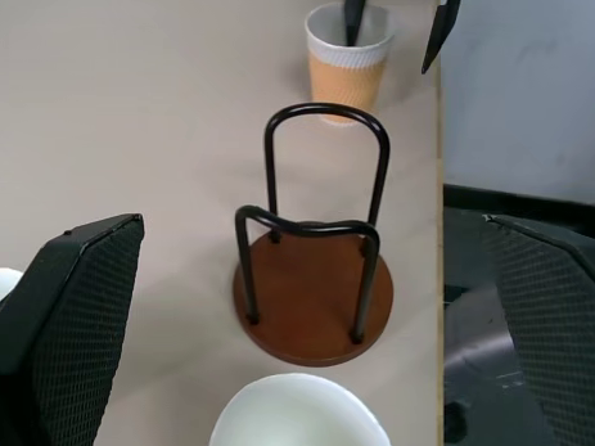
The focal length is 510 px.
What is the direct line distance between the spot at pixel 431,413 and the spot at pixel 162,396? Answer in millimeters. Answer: Approximately 158 millimeters.
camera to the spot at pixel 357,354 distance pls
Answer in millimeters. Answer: Approximately 319 millimeters.
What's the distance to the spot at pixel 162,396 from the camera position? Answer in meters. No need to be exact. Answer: Approximately 0.31 meters.
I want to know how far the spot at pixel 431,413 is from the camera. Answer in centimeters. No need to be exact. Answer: Approximately 30 centimeters.
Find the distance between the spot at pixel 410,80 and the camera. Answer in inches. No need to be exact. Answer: Approximately 19 inches.
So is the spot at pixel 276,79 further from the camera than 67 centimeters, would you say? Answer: No.
